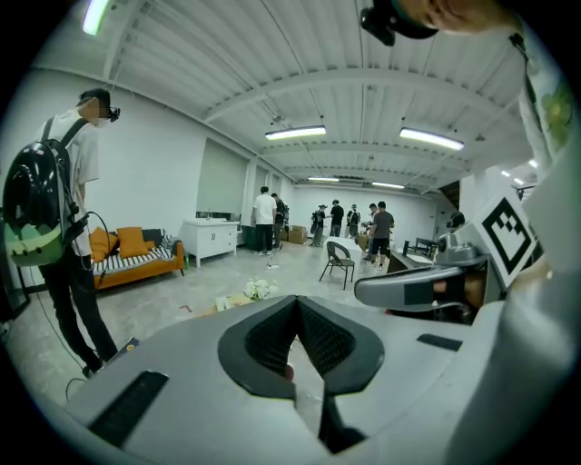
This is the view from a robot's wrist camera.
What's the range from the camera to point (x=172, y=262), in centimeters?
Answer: about 146.3 cm
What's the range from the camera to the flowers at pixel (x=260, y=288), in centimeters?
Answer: about 52.8 cm
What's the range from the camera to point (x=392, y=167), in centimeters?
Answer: about 331.3 cm
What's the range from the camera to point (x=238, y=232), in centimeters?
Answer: about 346.9 cm
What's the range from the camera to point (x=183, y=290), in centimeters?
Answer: about 138.2 cm
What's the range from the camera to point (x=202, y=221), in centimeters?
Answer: about 223.5 cm
